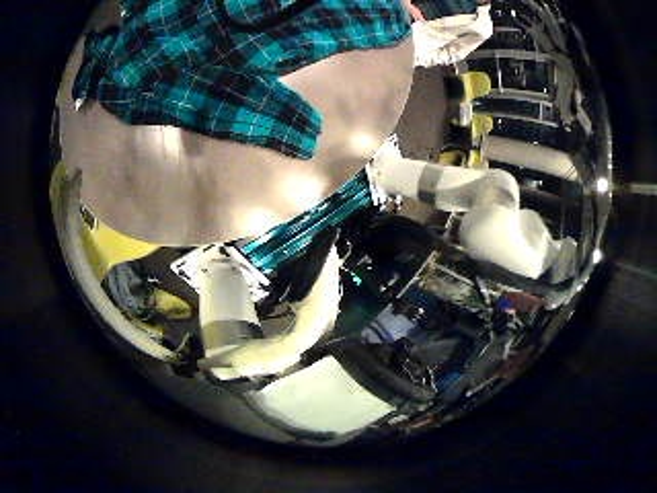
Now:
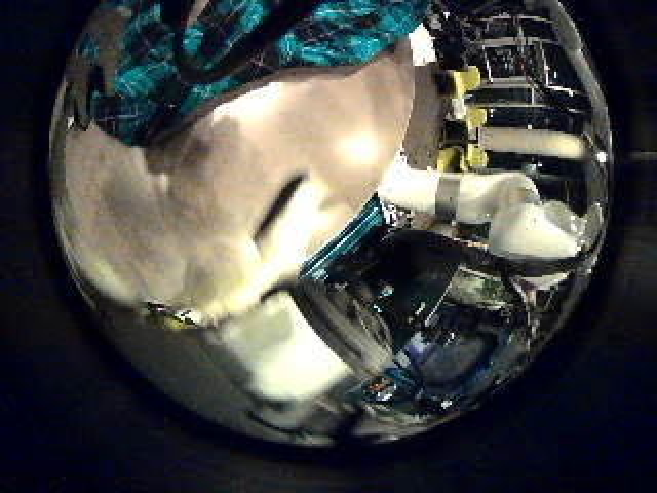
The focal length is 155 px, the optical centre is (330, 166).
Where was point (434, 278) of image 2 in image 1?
[411, 258]
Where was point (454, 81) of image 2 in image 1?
[464, 86]
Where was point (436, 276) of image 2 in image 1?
[413, 256]
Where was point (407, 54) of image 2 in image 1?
[408, 51]
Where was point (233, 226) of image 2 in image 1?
[236, 174]
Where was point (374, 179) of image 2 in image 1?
[362, 156]
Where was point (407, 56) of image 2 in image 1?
[408, 53]
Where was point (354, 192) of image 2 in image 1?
[342, 163]
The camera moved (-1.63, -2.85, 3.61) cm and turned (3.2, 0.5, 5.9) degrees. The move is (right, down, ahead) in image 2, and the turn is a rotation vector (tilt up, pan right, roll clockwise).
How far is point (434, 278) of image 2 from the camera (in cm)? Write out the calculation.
In image 1: (411, 258)
Lens distortion: too large to triangulate
Depth by eye ≈ 21.2 cm
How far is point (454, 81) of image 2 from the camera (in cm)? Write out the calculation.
In image 1: (464, 86)
Lens distortion: too large to triangulate
Depth by eye ≈ 184.7 cm
